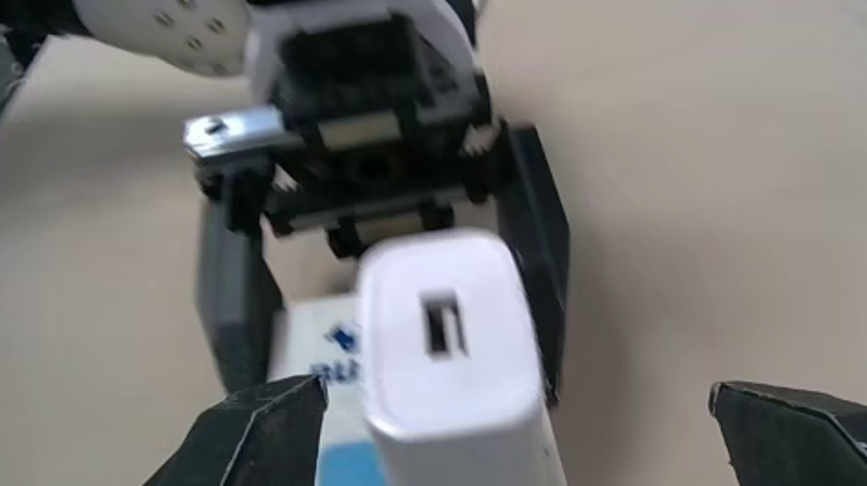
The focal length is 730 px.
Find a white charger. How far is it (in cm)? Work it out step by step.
Pixel: (454, 395)
Endpoints: (369, 427), (542, 411)
Size in the image = √((542 - 369)² + (427 - 411)²) = 174 px
Real size ≈ 2.0 cm
Depth = focal length · real size / size in the image = 730 · 2.0 / 174 = 8.4 cm
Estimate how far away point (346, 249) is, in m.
0.191
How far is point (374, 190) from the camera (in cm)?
17.8
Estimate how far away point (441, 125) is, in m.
0.166
